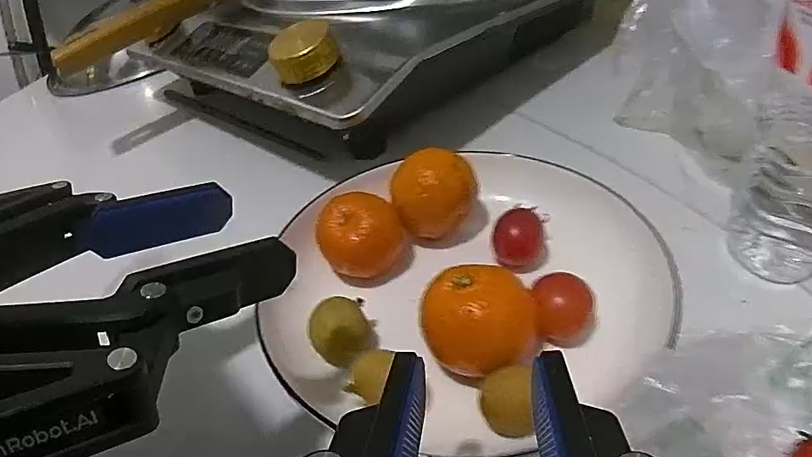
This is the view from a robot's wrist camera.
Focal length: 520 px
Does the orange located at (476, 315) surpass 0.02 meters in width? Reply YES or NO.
YES.
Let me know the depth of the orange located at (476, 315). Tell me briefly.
Around 0.178 meters.
